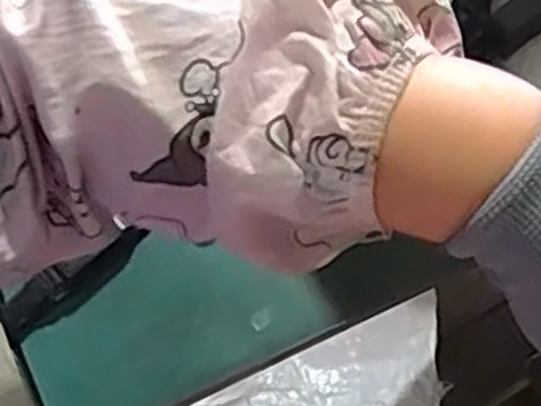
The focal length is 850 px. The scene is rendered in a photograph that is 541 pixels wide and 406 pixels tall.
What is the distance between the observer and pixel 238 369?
0.592 metres

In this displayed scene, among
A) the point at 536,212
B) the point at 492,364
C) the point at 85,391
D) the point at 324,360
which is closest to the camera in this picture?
the point at 536,212

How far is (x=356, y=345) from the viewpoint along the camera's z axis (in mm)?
975

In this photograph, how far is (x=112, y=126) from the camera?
26.7cm

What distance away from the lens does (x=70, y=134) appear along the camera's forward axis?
0.886 feet

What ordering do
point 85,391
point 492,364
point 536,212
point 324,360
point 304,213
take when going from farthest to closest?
1. point 492,364
2. point 324,360
3. point 85,391
4. point 304,213
5. point 536,212

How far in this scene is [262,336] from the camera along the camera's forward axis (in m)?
0.595

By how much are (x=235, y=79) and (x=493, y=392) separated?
3.341 feet

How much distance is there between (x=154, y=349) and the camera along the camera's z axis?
603mm

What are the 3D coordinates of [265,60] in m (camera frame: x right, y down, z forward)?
(-0.001, -0.043, 0.259)

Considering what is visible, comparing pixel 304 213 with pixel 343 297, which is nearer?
pixel 304 213

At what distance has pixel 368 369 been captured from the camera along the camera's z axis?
98.4cm

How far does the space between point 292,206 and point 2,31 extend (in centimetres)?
10.0

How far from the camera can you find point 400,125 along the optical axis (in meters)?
0.259

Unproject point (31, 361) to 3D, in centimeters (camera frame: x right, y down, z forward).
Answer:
(-16.5, 11.1, 60.3)

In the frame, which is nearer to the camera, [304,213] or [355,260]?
[304,213]

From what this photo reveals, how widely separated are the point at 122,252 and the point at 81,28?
361 mm

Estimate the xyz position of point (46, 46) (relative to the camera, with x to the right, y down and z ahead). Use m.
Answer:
(-0.066, -0.047, 0.265)

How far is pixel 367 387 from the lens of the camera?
975 millimetres

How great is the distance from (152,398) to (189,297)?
0.245 feet

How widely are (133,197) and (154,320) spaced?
32.9 centimetres

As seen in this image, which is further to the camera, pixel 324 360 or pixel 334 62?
pixel 324 360

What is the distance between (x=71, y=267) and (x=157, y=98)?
0.351m
